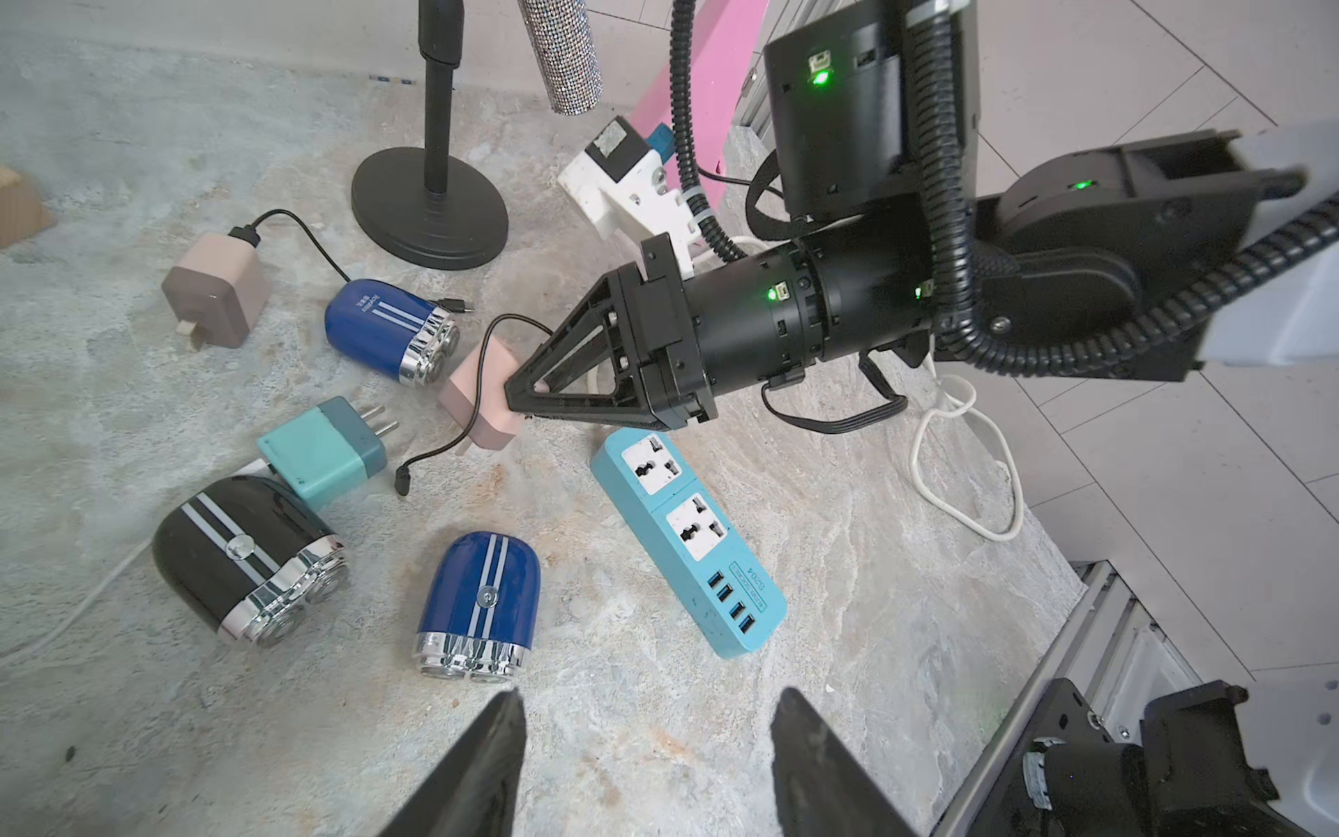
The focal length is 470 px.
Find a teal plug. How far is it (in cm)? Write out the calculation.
Location: (318, 454)
Opposite edges: (313, 408), (356, 485)
Size in the image = sqrt((356 - 313)^2 + (485 - 408)^2) = 88 px
Real size ≈ 4.4 cm
Depth = focal length * real size / size in the image = 470 * 4.4 / 88 = 23.5 cm
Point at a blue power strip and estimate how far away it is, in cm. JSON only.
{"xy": [689, 536], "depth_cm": 30.7}
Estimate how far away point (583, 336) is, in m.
0.233
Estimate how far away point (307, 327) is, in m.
0.288
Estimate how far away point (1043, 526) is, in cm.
58.6
